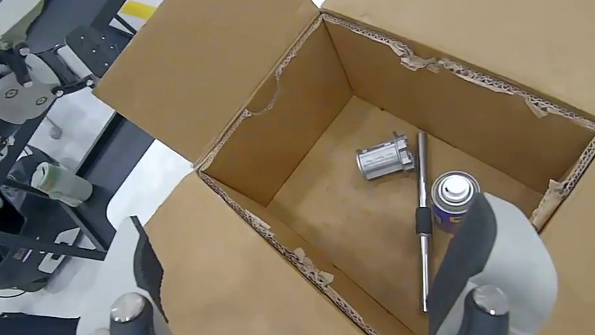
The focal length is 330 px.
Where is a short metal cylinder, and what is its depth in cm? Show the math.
Location: (380, 160)
Endpoints: (359, 169), (409, 150)
Apparent span = √((409 − 359)² + (169 − 150)²) = 53 px
Real span ≈ 6.8 cm
Distance = focal length × real span ÷ apparent span = 330 × 6.8 ÷ 53 = 42.3 cm
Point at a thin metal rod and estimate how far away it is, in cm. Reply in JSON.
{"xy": [422, 205], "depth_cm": 40.6}
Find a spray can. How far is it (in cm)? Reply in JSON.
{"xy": [453, 202], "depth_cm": 32.0}
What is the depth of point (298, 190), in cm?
49.0
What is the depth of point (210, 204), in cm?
33.4
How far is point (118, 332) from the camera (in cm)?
7.3
